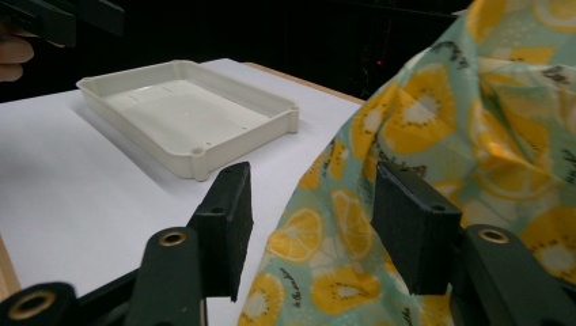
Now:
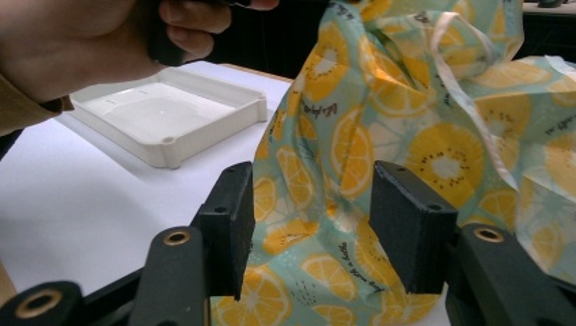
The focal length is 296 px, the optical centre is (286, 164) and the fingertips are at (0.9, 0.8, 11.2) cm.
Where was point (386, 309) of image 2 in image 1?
out of view
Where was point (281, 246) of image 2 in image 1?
[335, 302]
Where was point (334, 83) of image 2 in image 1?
[429, 142]
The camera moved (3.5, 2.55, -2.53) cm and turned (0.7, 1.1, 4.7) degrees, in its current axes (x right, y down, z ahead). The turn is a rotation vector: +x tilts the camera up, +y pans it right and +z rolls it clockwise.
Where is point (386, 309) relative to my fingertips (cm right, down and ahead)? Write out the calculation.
Same point in image 1: out of view, so can't triangulate
Depth: about 16.5 cm
Right of the camera = (x - centre x) * depth / focal length = (386 - 286) * 16.5 / 296 = 5.6 cm
Down from the camera = (y - centre y) * depth / focal length = (309 - 164) * 16.5 / 296 = 8.1 cm
Offset = (right, down, depth) - fingertips = (5.6, 8.1, 16.5) - (0.9, 0.8, 11.2) = (4.7, 7.3, 5.3) cm
Is that point where the fingertips would close? no
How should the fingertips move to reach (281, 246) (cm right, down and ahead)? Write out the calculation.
Same point in image 1: (335, 302)
Lens distortion: small
Without the rotation = (335, 302) rotated by (-0.7, -1.1, -4.7) degrees = (341, 302)
Shift in x = 341 - 281 = 60 px
Pixels from centre = 341 - 286 = 55 px
Depth = (focal length * move right - pixels from centre * move ahead) / shift = (296 * 3.5 - 55 * (-2.53)) / 60 = (1036 - (-139.15)) / 60 = 1175.15 / 60 = 19.6 cm
Right of the camera = (x - centre x) * depth / focal length = (281 - 286) * 19.6 / 296 = -0.3 cm
Down from the camera = (y - centre y) * depth / focal length = (246 - 164) * 19.6 / 296 = 5.4 cm
Offset = (right, down, depth) - fingertips = (-0.3, 5.4, 19.6) - (0.9, 0.8, 11.2) = (-1.2, 4.6, 8.4) cm
Is that point where the fingertips would close? no
